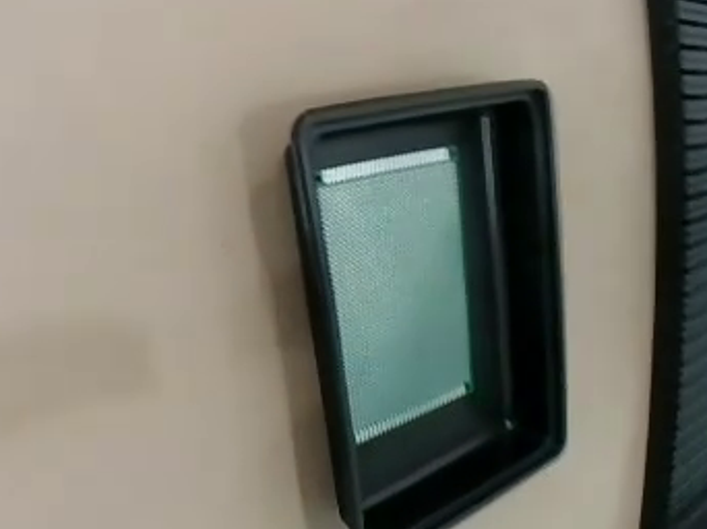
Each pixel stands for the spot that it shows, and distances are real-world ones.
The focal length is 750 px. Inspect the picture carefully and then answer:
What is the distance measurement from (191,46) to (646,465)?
0.42m

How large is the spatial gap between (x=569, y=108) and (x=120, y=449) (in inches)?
10.90

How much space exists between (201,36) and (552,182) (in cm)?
16.9

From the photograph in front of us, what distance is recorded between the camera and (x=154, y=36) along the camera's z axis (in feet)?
0.78

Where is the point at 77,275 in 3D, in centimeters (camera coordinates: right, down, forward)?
(-8.9, 0.2, 23.1)

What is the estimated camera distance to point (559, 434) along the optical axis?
361mm

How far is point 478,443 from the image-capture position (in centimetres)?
35.9

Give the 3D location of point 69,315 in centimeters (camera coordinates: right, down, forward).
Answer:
(-9.2, 1.5, 23.1)

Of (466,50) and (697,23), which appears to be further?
(697,23)

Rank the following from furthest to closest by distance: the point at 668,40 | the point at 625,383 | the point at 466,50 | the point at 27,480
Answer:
the point at 625,383, the point at 668,40, the point at 466,50, the point at 27,480

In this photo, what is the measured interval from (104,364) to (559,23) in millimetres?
277

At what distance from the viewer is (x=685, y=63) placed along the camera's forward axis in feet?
1.35

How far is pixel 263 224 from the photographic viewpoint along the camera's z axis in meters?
0.27

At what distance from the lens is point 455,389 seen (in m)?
0.35

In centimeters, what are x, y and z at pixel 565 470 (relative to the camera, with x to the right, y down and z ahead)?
(12.7, 12.1, 42.3)

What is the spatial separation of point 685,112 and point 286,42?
0.27 m

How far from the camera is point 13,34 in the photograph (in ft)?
0.68

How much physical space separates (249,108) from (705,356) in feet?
1.23

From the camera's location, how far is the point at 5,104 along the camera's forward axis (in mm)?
209

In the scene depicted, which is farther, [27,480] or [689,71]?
[689,71]

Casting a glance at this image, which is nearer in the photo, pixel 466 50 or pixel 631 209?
pixel 466 50

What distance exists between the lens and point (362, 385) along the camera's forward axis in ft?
1.02

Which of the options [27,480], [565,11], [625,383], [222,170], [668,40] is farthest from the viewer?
[625,383]
